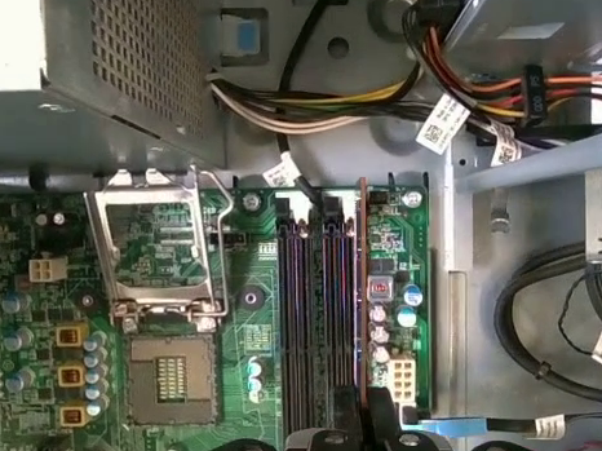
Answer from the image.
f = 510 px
Are the camera and point 532,376 separated by more than 30 cm?
no

please estimate depth for point 249,334
around 23.4 cm

does point 41,63 exceed 5 cm in distance from the camera
yes

Tell me the distance from the camera to point 482,292.
around 24.1 cm

point 49,257 further than 54 cm from cam
no

I need to know if point 581,16 is closer than 20 cm to the camera.
yes

Estimate the real-world distance between point 41,63 and point 532,376.
around 24.2 cm

How far is point 136,375 from me, looking through this camera?
around 23.4 cm

